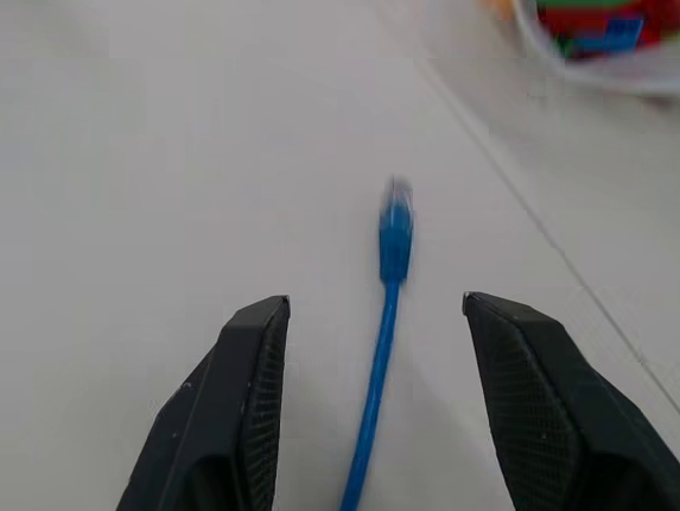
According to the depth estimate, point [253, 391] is 6.6 cm from the camera.
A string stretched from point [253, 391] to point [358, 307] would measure 10.6 cm.
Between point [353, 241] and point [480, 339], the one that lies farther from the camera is point [353, 241].
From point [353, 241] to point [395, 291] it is 2.6 cm.
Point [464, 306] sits 10.3 cm from the camera.
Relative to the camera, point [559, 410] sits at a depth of 6.2 cm.
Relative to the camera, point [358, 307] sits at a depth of 17.1 cm.
